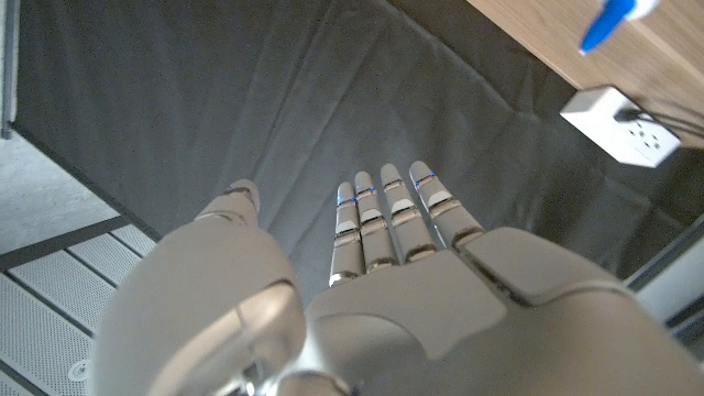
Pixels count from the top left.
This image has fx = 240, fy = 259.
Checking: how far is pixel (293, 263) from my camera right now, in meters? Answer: 0.647 m
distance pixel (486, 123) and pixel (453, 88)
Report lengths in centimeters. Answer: 9.0 cm
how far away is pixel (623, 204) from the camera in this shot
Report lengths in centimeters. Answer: 46.0 cm
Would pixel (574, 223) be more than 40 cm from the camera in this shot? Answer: Yes
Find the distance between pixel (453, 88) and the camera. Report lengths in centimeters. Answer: 47.1 cm
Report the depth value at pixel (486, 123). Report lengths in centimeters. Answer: 47.6 cm
